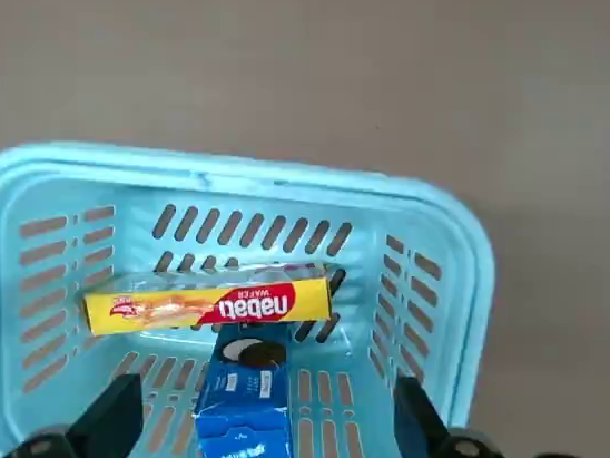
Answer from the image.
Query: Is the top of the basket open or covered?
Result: The top of the basket is open.
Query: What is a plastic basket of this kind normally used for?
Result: Holding and carrying items
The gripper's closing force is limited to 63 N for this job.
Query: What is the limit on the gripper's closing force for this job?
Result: 63 N
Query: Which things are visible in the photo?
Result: A light blue plastic basket, a yellow and red wafer package, a blue package and two black gripper fingers are visible.
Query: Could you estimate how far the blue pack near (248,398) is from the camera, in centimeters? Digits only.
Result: 28
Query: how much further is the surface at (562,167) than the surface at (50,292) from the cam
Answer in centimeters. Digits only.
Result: 11
